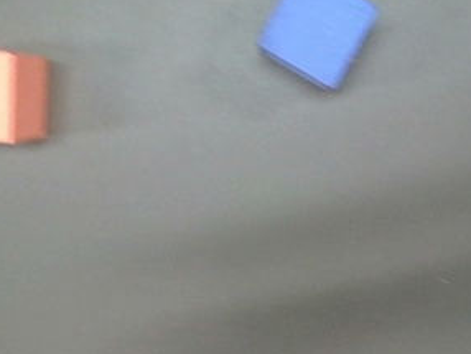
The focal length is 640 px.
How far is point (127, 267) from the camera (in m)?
0.508
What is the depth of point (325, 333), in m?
0.516
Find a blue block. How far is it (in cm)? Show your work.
Position in the image: (315, 32)
Edges: (277, 6), (358, 51)
Size in pixels = sqrt((358 - 277)**2 + (51 - 6)**2) = 93 px
Actual size ~ 5.9 cm
Depth = focal length * actual size / size in pixels = 640 * 5.9 / 93 = 40.6 cm
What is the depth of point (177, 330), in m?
0.518
